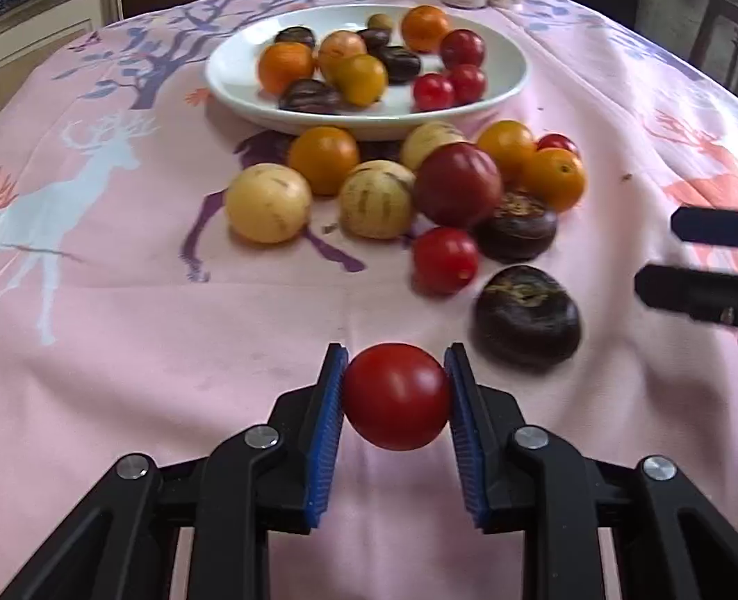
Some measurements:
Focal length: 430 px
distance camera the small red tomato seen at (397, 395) 10.3 centimetres
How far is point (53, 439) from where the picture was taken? 13.5 centimetres
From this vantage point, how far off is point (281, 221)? 19.4 centimetres
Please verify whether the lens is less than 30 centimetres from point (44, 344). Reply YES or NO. YES
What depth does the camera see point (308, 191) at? 20.9 centimetres
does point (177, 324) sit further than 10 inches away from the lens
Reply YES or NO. NO
